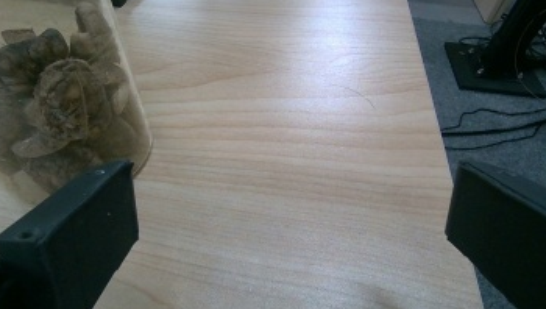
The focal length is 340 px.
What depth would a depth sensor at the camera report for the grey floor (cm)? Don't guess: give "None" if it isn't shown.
around 166.5 cm
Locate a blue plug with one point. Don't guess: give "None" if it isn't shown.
None
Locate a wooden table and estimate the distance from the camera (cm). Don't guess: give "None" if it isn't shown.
x=284, y=119, 17.0 cm
